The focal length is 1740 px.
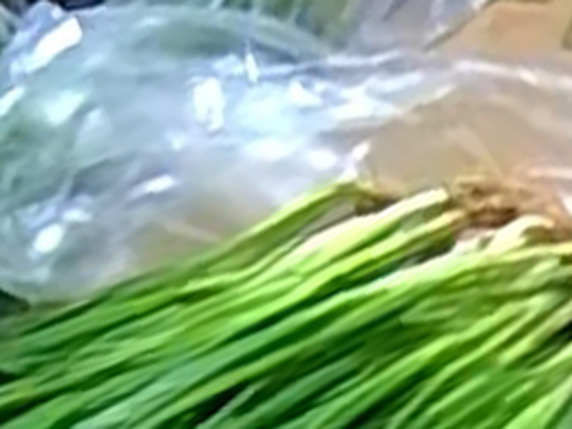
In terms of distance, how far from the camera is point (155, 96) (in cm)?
87.6

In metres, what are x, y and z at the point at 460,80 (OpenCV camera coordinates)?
(0.088, -0.068, 0.885)

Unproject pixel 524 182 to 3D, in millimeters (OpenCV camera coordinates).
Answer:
(123, -17, 908)

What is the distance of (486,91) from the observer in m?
0.89

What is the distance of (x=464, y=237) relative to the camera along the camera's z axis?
34.49 inches

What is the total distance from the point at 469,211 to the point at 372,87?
0.08 metres

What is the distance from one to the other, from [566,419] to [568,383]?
19 mm

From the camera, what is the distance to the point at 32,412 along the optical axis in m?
0.78

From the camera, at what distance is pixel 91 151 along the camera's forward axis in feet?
2.85

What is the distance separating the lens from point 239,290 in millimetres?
859

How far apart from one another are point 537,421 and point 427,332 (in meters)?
0.06

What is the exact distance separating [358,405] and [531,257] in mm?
135

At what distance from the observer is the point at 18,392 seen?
79.8cm

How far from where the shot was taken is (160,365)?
79.7 centimetres

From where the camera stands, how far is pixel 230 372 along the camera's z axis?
2.519 feet

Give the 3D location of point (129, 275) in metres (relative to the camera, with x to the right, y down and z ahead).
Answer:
(-0.080, 0.031, 0.886)
